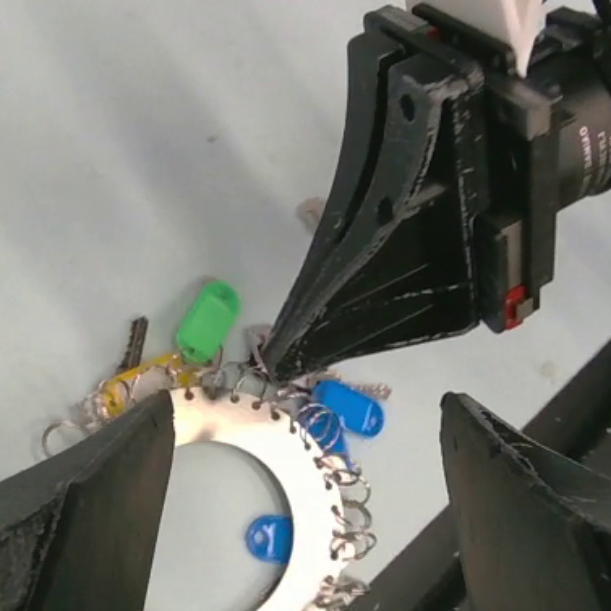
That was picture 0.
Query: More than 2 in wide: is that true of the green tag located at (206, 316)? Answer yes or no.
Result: No.
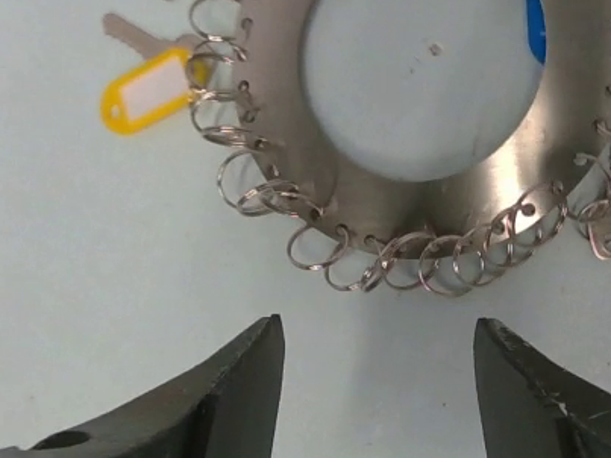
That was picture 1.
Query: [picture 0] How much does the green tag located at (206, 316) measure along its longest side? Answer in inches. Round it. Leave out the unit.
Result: 2
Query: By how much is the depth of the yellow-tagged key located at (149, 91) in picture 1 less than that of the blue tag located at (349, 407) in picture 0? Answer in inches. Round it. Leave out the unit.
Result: 4
